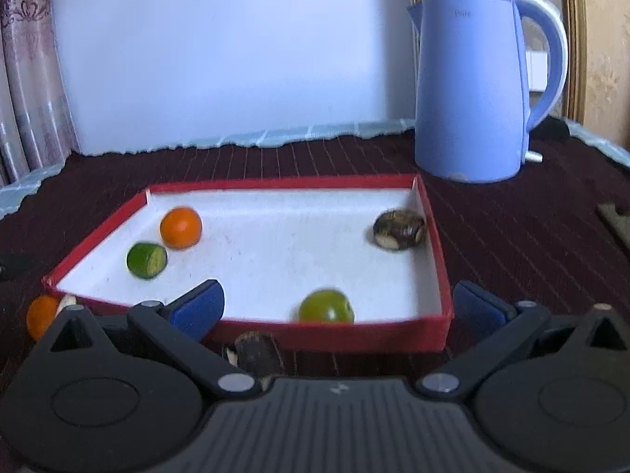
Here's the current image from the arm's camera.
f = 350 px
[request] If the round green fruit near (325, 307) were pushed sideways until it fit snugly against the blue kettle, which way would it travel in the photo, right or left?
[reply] Right
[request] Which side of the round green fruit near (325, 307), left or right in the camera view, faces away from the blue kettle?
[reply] Left
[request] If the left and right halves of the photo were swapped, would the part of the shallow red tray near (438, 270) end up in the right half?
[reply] No
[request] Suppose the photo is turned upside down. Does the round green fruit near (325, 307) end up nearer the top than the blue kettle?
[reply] Yes
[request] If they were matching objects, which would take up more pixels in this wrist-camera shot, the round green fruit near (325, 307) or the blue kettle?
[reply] The round green fruit
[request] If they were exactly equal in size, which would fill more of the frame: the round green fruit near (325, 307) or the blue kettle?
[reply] The round green fruit
